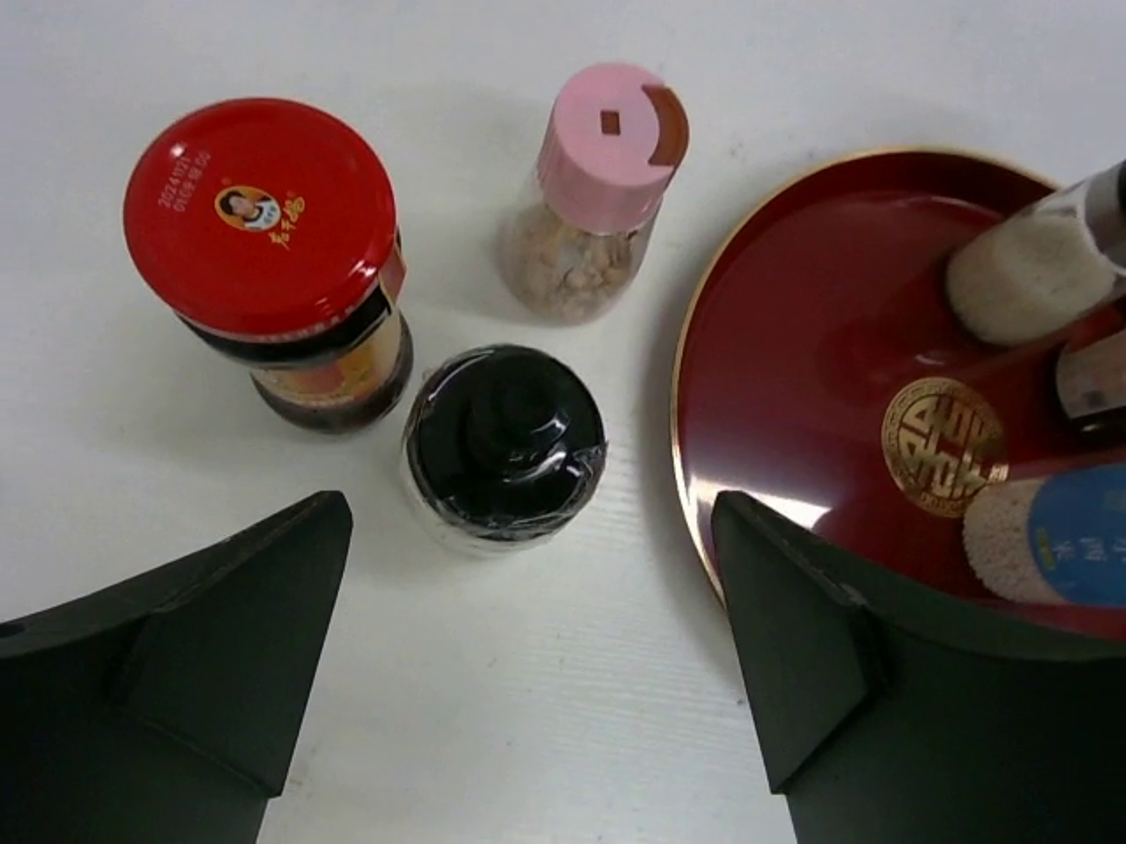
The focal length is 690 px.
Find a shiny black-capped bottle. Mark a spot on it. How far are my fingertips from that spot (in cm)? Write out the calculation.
Where the fingertips would meet: at (528, 508), depth ≈ 14.9 cm
Shiny black-capped bottle: at (505, 442), depth ≈ 16.7 cm
Ahead = object depth − fingertip depth = 16.7 − 14.9 = 1.8 cm
Right of the fingertips ≈ -0.6 cm
Down from the fingertips ≈ -1.4 cm
Distance = √(ahead² + right² + down²) = √(1.8² + (-0.6)² + (-1.4)²) = 2.4 cm
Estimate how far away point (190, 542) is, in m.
0.277
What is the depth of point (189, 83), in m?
0.316
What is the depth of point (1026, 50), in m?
0.404
